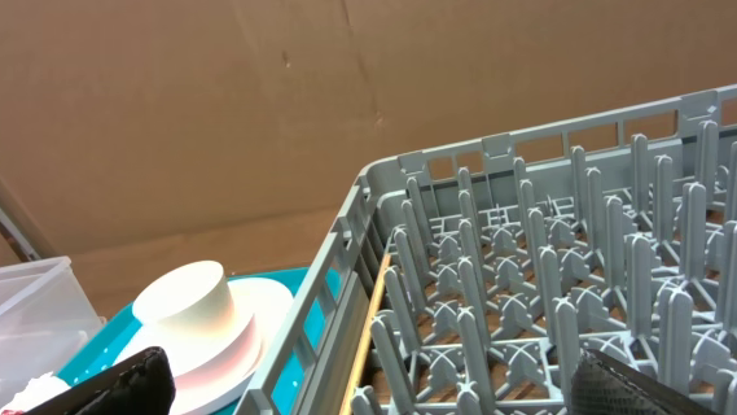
<question>Give the depth of point (205,411) relative to the camera.</question>
<answer>13.0 inches</answer>
<question>Give the depth of point (292,278) relative to the camera.</question>
<answer>19.0 inches</answer>
<question>Give the depth of point (264,362) relative to the camera.</question>
<answer>9.0 inches</answer>
<question>Give the depth of point (40,134) relative to the camera.</question>
<answer>28.7 inches</answer>
<question>Give the depth of point (501,91) relative to the camera.</question>
<answer>21.3 inches</answer>
<question>Give the depth of point (426,278) relative to the camera.</question>
<answer>16.1 inches</answer>
<question>Where along the depth axis is point (307,234), counting from the camera?</question>
<answer>24.1 inches</answer>
